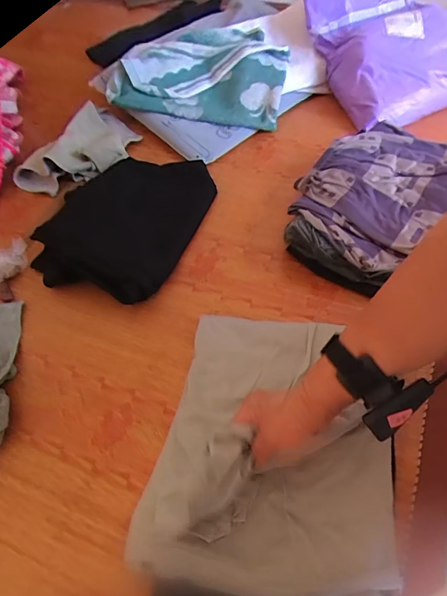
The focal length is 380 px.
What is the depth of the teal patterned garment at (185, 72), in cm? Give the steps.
Edges: (117, 62), (282, 90)
True size: about 38.0 cm
Apparent size = sqrt((282 - 117)^2 + (90 - 62)^2) = 167 px
Depth = focal length * true size / apparent size = 380 * 38.0 / 167 = 86.5 cm
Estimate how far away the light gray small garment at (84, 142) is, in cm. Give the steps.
Edges: (24, 191), (109, 111)
True size: about 24.4 cm
Apparent size = sqrt((109 - 24)^2 + (191 - 111)^2) = 117 px
Depth = focal length * true size / apparent size = 380 * 24.4 / 117 = 79.2 cm
